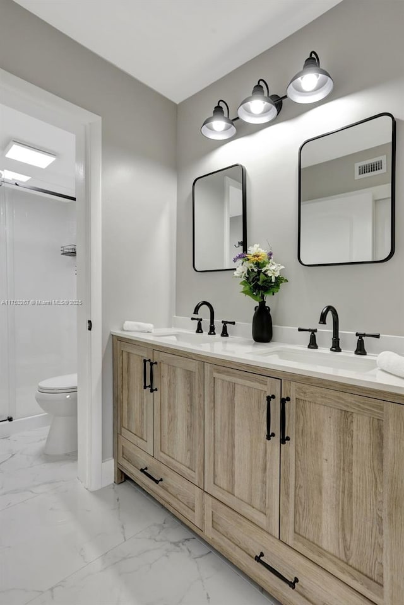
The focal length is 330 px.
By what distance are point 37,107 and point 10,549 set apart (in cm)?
221

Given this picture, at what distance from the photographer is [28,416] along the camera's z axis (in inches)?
116

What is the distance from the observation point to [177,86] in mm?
2295

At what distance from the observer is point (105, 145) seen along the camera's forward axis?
2.08 meters

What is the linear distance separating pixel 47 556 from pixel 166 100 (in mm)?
2818

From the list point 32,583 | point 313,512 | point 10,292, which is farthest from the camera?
point 10,292

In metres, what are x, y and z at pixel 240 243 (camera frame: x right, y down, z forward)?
(0.24, -0.36, 2.06)

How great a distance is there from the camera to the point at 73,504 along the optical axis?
6.15ft

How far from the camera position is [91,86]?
2.01 m

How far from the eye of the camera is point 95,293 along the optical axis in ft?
6.69

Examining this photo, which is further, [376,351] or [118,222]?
[118,222]

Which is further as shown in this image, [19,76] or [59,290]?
[59,290]

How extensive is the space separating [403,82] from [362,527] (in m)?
1.71

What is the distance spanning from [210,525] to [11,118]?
285 cm

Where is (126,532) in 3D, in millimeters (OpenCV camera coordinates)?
(-373, 1141, 1647)

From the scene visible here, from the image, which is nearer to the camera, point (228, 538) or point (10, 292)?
point (228, 538)

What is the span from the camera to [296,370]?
116 centimetres

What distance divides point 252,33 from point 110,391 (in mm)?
2254

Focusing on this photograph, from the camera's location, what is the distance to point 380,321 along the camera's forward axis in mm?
1496

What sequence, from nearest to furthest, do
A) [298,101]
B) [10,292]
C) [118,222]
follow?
[298,101], [118,222], [10,292]

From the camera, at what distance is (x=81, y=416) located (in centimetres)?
210

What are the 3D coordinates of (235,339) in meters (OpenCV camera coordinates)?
(0.20, 0.22, 1.97)

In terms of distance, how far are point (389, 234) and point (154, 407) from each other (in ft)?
4.69
